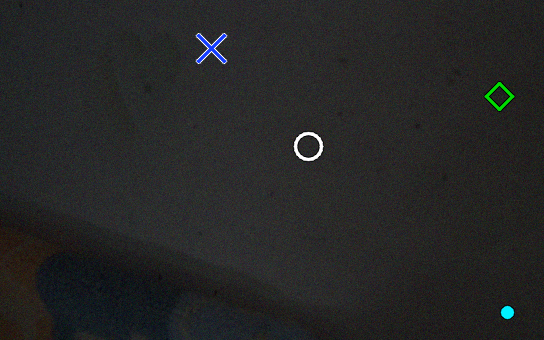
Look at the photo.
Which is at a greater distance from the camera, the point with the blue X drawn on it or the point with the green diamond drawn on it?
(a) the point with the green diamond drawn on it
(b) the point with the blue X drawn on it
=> b
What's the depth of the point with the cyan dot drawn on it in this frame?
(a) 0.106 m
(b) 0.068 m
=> b
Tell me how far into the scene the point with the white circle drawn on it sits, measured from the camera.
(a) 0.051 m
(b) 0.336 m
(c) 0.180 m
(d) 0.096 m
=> d
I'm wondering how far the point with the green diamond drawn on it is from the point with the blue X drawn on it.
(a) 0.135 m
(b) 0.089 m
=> b
